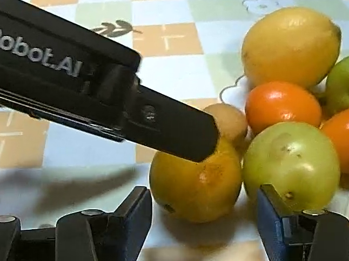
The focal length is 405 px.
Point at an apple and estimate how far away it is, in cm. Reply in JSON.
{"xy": [290, 165], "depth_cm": 17.1}
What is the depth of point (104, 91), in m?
0.096
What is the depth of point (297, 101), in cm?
21.9
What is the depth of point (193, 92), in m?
0.274
